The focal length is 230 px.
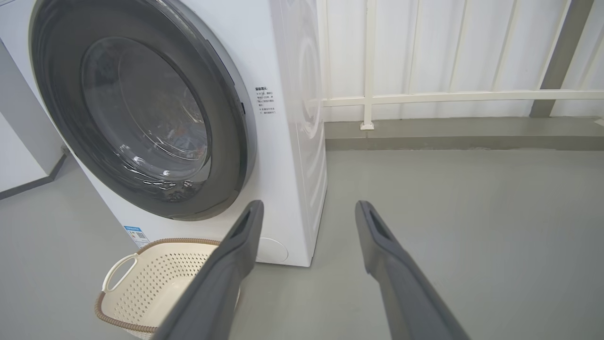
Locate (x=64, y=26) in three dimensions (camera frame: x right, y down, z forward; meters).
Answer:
(-0.385, -0.233, 0.354)

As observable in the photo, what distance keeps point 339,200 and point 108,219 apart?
95.1 centimetres

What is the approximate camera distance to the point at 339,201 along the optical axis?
33.65 inches

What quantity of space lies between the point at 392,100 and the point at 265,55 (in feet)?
2.970

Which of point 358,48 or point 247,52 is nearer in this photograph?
point 247,52

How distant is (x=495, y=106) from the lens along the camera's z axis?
1.133m

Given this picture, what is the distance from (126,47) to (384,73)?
100.1 cm

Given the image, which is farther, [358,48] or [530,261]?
[358,48]

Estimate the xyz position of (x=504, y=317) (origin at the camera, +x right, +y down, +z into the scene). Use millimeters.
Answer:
(431, 312, 459)

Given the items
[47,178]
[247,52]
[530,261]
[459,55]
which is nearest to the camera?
[247,52]

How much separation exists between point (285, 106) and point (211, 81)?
0.120 meters

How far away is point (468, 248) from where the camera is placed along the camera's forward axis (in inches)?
24.15

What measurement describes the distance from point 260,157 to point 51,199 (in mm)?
1427

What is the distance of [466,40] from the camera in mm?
955

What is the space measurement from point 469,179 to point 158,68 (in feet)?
3.414

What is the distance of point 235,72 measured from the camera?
1.183 ft

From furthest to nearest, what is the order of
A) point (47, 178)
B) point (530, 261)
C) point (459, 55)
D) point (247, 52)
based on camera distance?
point (47, 178)
point (459, 55)
point (530, 261)
point (247, 52)

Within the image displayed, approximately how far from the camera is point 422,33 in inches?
38.24

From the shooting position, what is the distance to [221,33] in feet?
1.129

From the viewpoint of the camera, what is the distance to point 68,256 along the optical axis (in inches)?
30.65

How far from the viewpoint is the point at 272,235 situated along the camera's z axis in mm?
564

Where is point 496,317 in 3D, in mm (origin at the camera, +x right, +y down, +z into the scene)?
(414, 313, 461)

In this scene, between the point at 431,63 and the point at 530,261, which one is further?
the point at 431,63
